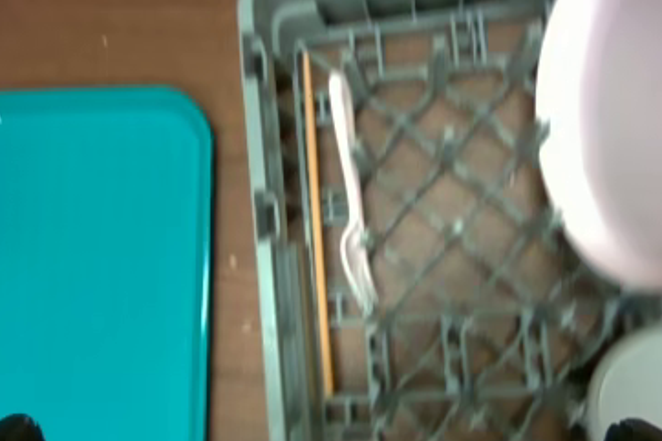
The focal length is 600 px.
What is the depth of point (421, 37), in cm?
41.8
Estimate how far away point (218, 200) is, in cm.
44.9
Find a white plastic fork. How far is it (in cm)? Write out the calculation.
Location: (353, 255)
Endpoints: (333, 72), (363, 311)
Apparent span = √((363 - 333)² + (311 - 72)²) = 241 px
True span ≈ 16.9 cm
Distance = focal length · true span / apparent span = 600 · 16.9 / 241 = 42.1 cm
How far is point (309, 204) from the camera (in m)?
0.421
